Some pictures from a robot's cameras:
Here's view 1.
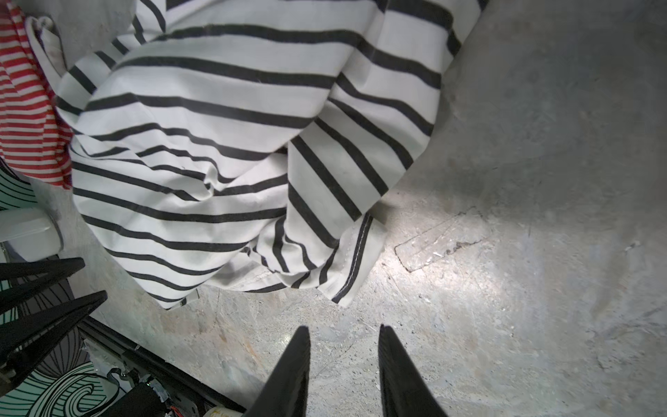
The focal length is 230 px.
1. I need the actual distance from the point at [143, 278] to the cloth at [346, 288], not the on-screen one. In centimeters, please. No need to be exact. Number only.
16
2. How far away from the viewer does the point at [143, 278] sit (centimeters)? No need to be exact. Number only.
18
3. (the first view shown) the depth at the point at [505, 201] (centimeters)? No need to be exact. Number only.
12
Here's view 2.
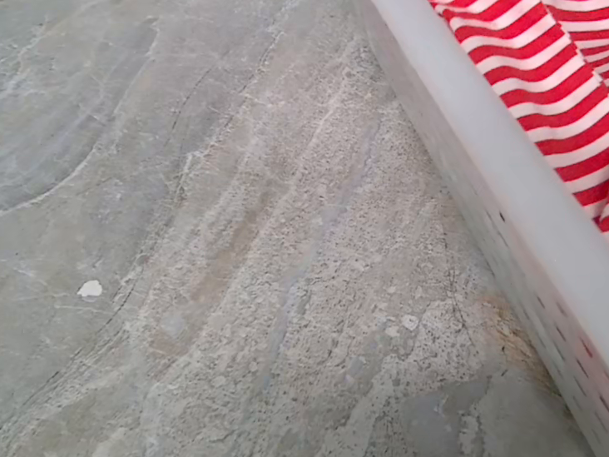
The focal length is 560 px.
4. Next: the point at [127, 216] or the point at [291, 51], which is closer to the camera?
point at [127, 216]
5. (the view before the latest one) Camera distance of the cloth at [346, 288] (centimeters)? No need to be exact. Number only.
15
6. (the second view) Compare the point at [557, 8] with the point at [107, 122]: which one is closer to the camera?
point at [557, 8]
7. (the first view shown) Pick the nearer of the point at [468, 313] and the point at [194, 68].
point at [194, 68]
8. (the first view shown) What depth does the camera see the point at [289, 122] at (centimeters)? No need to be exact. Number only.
11
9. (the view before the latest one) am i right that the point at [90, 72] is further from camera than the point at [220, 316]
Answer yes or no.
No.
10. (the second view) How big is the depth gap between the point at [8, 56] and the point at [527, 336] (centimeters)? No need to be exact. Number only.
12
